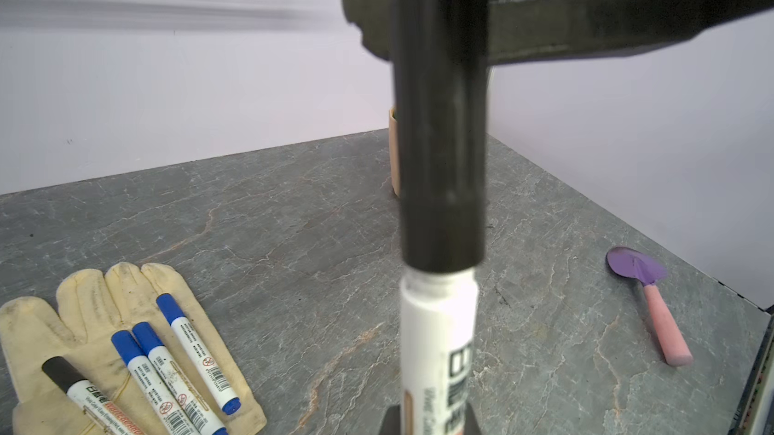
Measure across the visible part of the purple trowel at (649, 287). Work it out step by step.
Actual span ≈ 18.5 cm
Endpoints: (625, 247), (692, 359)
Apparent span = √((692 − 625)² + (359 − 247)²) = 131 px
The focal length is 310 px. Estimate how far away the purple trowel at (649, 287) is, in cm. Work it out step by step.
Depth = focal length × actual span / apparent span = 310 × 18.5 / 131 = 43.8 cm
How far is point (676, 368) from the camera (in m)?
0.37
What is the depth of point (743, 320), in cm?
45.1
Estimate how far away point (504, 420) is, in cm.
29.7
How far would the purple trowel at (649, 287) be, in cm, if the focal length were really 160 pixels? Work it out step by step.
Depth = focal length × actual span / apparent span = 160 × 18.5 / 131 = 22.6 cm
